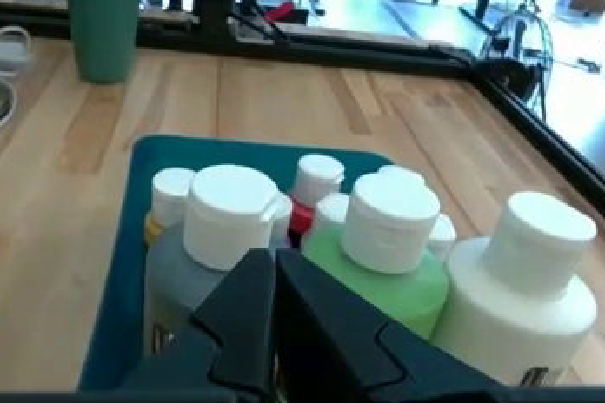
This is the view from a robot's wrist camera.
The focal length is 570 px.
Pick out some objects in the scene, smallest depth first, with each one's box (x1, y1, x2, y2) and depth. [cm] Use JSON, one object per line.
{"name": "gray paint bottle", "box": [143, 165, 287, 356], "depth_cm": 15.9}
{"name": "green paint bottle", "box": [302, 174, 449, 339], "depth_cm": 17.3}
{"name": "white paint bottle", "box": [433, 193, 596, 386], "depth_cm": 17.6}
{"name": "yellow paint bottle", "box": [144, 168, 195, 247], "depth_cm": 28.3}
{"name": "red paint bottle", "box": [289, 155, 344, 248], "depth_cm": 30.9}
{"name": "teal plastic bin", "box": [78, 135, 391, 391], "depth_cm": 40.5}

